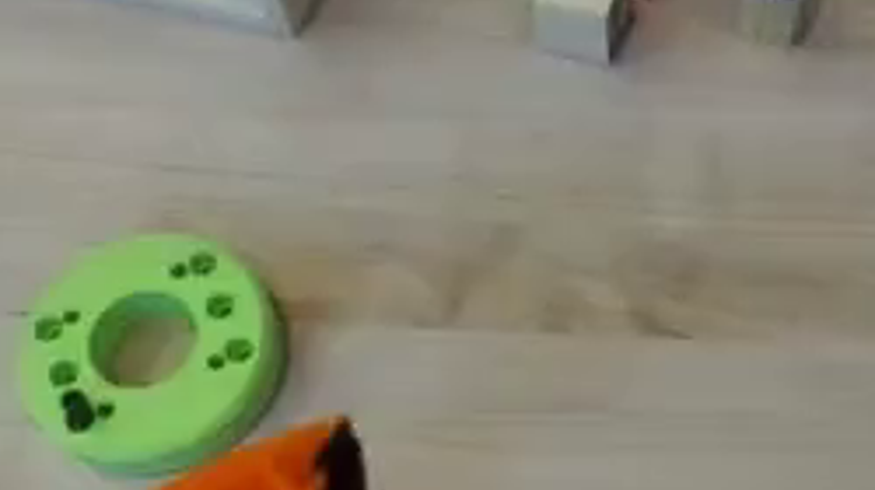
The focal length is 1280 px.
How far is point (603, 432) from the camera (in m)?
0.451
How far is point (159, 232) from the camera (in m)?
0.485
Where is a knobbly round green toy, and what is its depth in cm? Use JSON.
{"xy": [155, 281], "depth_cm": 45.5}
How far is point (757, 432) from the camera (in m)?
0.450
